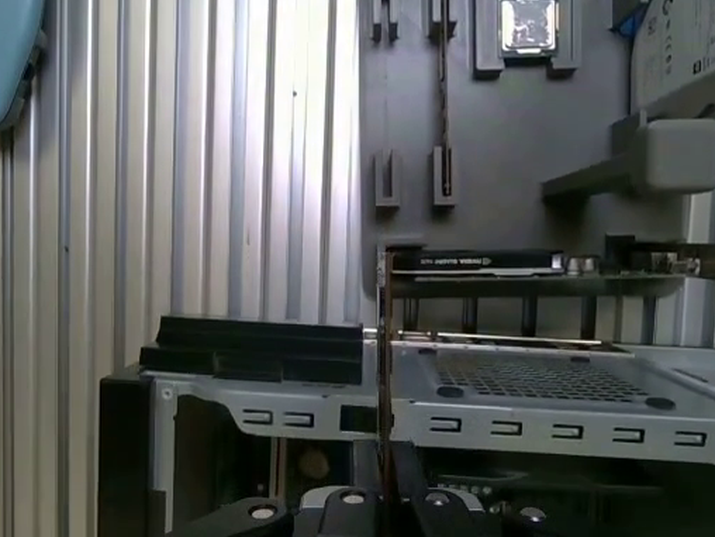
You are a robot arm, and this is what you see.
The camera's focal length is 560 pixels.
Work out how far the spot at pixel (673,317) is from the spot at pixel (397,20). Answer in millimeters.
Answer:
approximately 262 mm
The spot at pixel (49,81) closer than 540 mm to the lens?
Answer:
yes
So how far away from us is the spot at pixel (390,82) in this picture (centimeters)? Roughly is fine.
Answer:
approximately 36 cm
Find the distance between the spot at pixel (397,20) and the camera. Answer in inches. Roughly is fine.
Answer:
approximately 14 in
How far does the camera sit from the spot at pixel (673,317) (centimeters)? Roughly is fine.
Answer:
approximately 37 cm
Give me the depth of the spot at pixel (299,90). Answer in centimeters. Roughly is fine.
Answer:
approximately 36 cm
